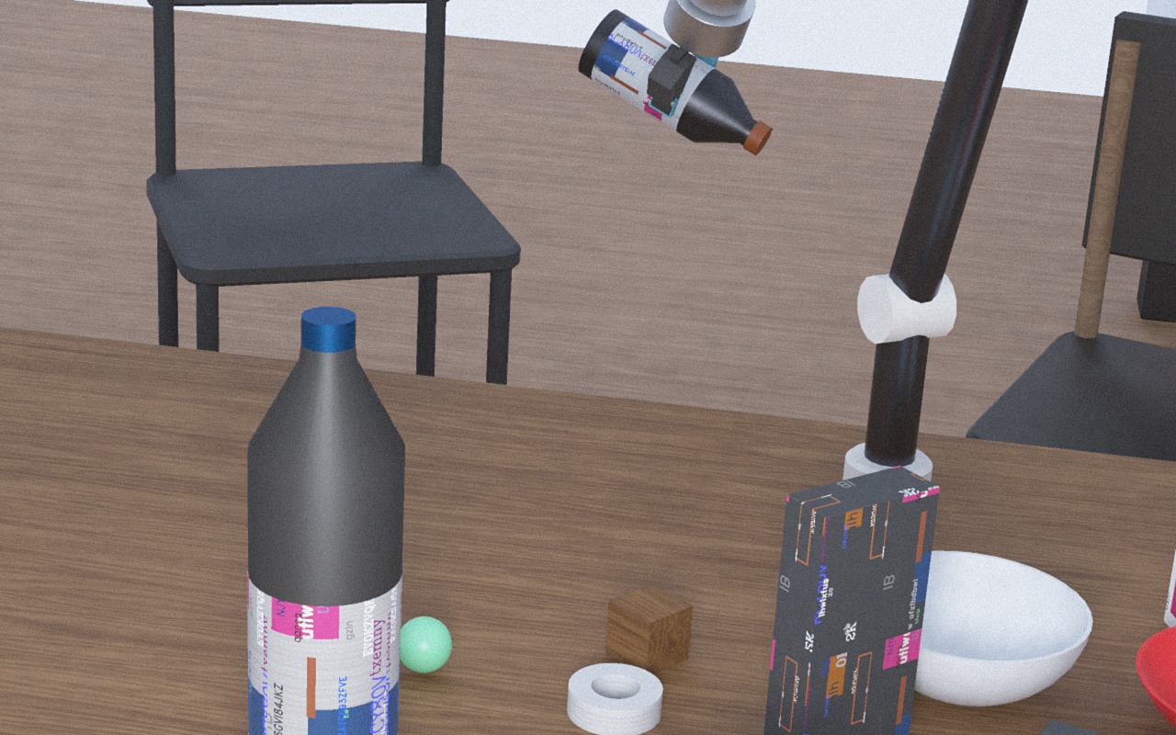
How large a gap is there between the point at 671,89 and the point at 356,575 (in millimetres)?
844

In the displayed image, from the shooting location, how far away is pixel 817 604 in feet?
4.381

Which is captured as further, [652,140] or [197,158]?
[652,140]

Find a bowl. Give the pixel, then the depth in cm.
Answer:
(996, 627), 154.5 cm

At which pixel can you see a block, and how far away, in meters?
(649, 628), 1.472 meters

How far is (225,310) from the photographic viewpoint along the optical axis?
388.2cm

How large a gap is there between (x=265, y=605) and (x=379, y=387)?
71.0 cm

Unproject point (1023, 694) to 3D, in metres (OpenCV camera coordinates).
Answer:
(0.284, 0.213, 1.438)

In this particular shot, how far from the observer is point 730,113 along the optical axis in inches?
79.58

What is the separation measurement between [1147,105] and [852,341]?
1.411 m

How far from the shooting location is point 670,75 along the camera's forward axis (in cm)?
195.9

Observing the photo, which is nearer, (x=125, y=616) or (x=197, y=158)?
(x=125, y=616)

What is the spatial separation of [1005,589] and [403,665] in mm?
426

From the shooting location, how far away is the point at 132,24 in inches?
231.13

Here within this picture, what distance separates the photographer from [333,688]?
4.080 feet

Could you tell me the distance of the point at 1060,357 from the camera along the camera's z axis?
8.456 ft

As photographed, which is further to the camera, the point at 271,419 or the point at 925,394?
the point at 925,394

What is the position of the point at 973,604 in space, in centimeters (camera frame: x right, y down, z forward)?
(27.2, 16.8, 155.5)

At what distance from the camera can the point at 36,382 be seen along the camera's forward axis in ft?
6.245
